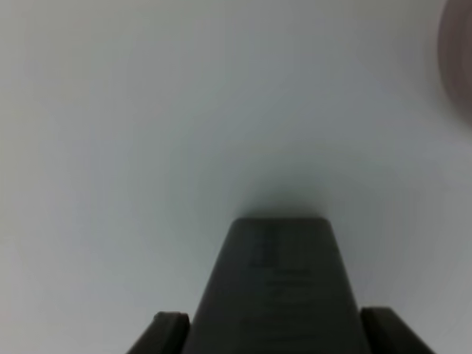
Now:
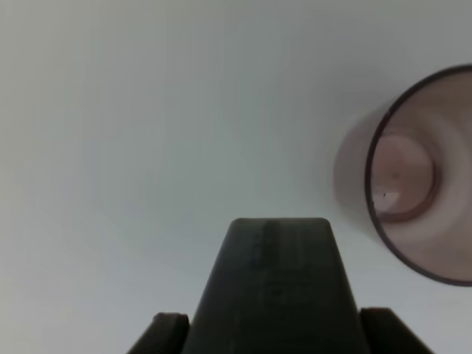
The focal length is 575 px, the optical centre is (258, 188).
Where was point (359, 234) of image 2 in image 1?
[471, 137]
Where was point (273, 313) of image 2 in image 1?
on the gripper
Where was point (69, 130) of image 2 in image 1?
out of view
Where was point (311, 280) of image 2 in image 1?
on the gripper
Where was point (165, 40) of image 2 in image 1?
out of view
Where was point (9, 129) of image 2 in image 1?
out of view
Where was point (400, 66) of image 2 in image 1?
out of view
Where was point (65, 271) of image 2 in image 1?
[26, 212]
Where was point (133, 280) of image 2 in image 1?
[127, 221]
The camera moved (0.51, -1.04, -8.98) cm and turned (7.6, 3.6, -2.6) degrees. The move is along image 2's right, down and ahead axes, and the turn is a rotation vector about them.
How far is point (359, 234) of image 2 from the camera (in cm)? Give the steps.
Match in image 1: (471, 137)
Lens distortion: small
Corrected for the turn = (471, 137) rotated by (-7.6, -3.6, 2.6) degrees = (431, 222)
Shift in x = 431 - 359 = 72 px
Pixels from centre = 431 - 258 = 173 px
Depth = (focal length × move right - pixels from centre × move ahead) / shift = (575 × 0.51 - 173 × (-8.98)) / 72 = (293.25 - (-1553.54)) / 72 = 1846.79 / 72 = 25.6 cm
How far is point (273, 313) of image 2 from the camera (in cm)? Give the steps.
Match in image 1: it moves with the camera, so can't triangulate
Depth ≈ 10.4 cm
